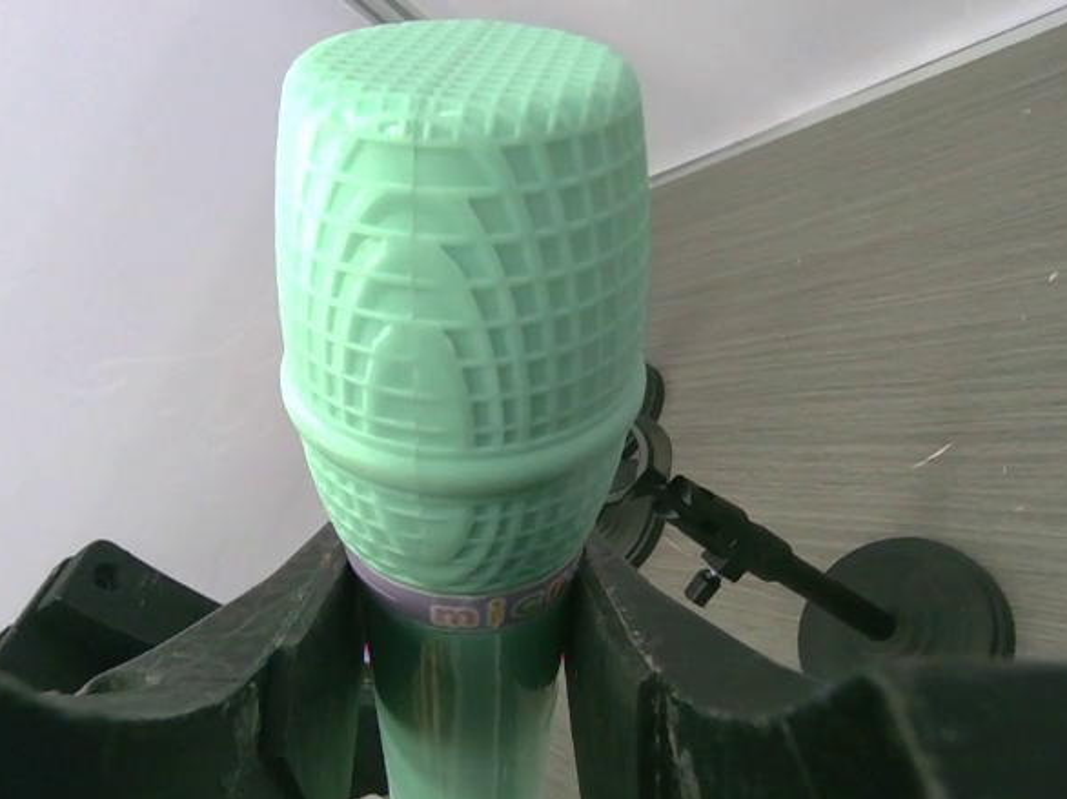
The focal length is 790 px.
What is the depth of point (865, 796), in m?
0.04
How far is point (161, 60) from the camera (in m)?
0.71
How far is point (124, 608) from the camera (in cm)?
19.2
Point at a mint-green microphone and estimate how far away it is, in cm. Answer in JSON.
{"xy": [461, 153], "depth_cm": 7.3}
